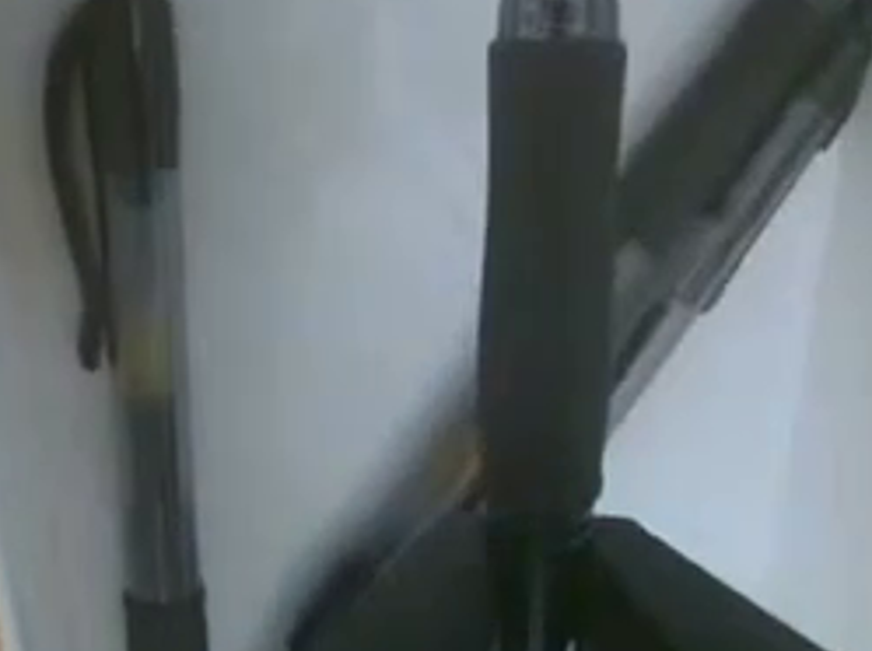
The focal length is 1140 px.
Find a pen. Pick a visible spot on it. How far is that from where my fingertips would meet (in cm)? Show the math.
Where the fingertips would meet: pixel (536, 602), depth ≈ 10.9 cm
Pen: pixel (117, 43), depth ≈ 13.0 cm
Ahead = object depth - fingertip depth = 13.0 - 10.9 = 2.1 cm
Right of the fingertips ≈ -4.6 cm
Down from the fingertips ≈ -6.0 cm
Straight-line distance = sqrt(ahead^2 + right^2 + down^2) = sqrt(2.1^2 + (-4.6)^2 + (-6.0)^2) = 7.8 cm
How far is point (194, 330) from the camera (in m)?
0.152
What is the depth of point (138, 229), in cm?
14.0
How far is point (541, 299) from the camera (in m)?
0.090
